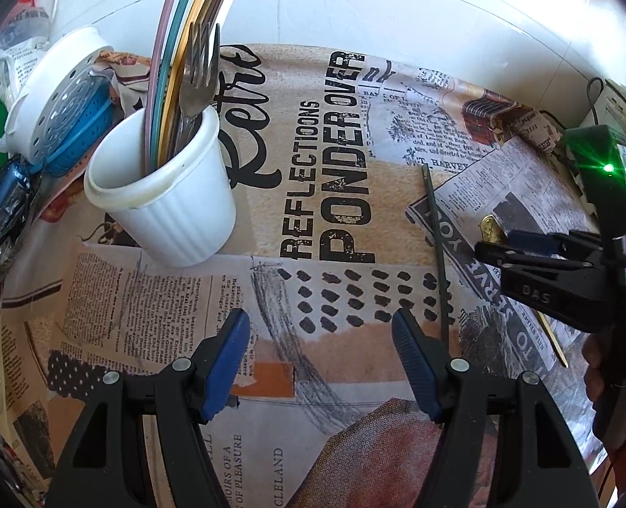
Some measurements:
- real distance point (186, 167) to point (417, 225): 17.6 cm
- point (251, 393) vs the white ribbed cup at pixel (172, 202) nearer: The white ribbed cup at pixel (172, 202)
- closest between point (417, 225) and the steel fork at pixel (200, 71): The steel fork at pixel (200, 71)
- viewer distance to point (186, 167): 11.1 cm
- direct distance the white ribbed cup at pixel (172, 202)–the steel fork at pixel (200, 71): 8.0 cm
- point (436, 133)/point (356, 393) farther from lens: Point (436, 133)
